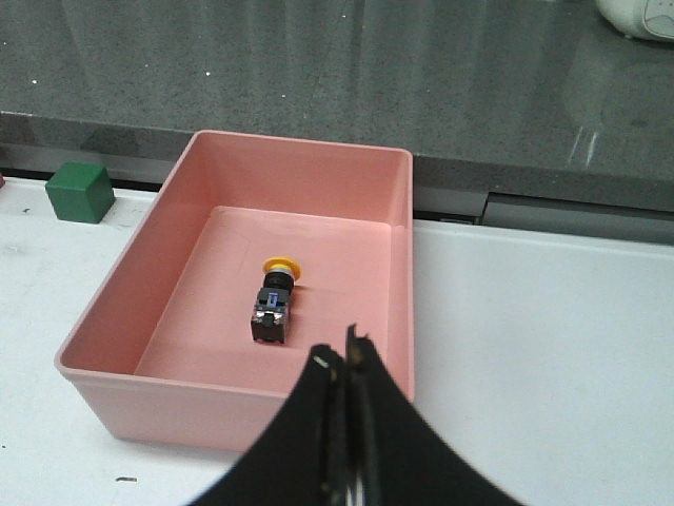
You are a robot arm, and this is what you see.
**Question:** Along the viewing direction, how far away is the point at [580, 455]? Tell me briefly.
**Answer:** Roughly 420mm.

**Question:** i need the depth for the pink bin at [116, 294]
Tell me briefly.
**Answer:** 414mm from the camera.

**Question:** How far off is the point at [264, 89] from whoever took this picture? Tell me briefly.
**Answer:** That's 674mm.

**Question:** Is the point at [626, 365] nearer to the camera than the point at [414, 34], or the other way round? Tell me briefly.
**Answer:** the point at [626, 365]

